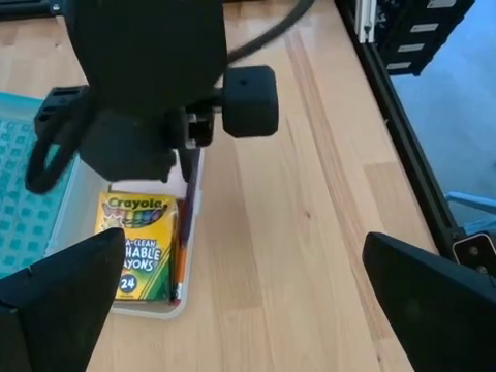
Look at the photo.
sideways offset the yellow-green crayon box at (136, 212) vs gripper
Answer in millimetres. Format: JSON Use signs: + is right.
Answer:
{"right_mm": -82}
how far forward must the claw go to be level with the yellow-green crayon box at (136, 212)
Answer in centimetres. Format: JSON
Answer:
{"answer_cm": 18.6}
